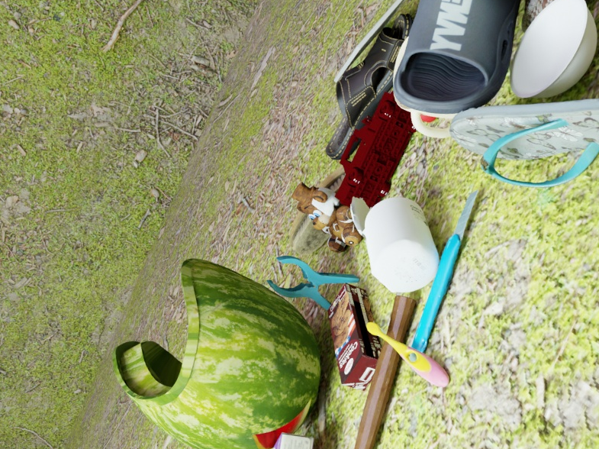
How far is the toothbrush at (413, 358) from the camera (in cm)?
74.8
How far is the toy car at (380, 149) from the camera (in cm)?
99.1
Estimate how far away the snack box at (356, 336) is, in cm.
88.5
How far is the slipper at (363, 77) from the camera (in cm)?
114.0
